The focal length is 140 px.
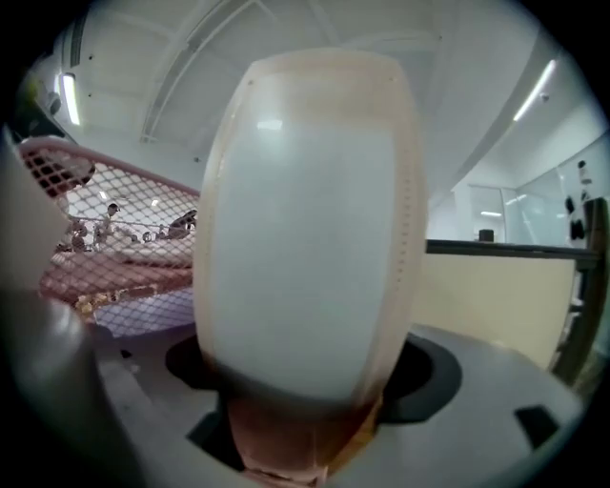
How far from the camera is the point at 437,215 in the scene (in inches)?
109.98

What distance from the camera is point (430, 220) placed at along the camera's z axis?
10.176 ft

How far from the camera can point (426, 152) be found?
2161mm

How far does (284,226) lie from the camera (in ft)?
0.209

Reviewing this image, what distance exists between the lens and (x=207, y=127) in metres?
2.302

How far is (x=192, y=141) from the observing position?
2.564 m

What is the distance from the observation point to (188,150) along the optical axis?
2732mm

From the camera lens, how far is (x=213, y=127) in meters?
2.341
